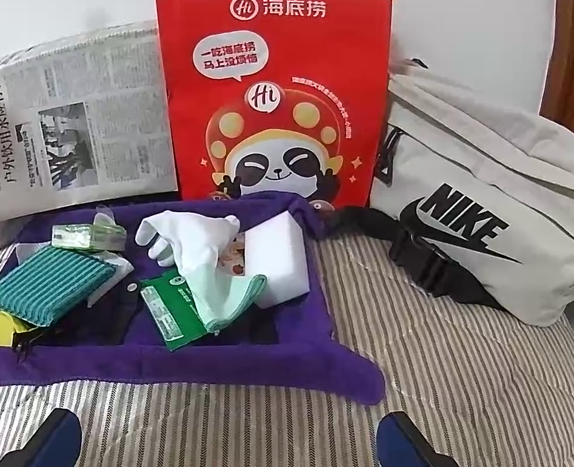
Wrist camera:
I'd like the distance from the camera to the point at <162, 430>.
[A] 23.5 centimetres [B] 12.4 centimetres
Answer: A
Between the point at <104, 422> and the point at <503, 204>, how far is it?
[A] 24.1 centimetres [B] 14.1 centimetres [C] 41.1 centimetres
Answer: C
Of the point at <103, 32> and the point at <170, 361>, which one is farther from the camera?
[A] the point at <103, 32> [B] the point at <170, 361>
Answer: A
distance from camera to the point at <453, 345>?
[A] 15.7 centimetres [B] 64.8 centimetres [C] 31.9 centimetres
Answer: C
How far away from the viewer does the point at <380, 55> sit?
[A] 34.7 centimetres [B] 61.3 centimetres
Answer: A
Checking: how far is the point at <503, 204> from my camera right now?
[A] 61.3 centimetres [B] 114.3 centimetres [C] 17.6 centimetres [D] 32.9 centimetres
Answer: D
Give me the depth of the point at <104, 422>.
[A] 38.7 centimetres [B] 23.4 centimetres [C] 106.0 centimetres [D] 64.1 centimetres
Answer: B
